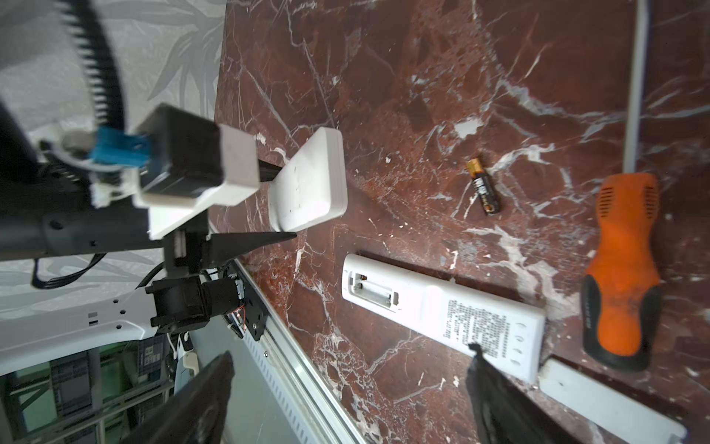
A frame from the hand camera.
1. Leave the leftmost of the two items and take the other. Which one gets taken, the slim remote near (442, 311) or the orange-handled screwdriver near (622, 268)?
the orange-handled screwdriver
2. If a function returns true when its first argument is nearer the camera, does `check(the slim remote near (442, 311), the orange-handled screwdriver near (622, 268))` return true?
no
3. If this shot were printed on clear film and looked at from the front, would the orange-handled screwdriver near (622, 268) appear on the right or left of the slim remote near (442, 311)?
right
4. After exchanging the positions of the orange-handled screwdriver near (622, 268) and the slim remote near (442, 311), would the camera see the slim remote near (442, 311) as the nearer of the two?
yes
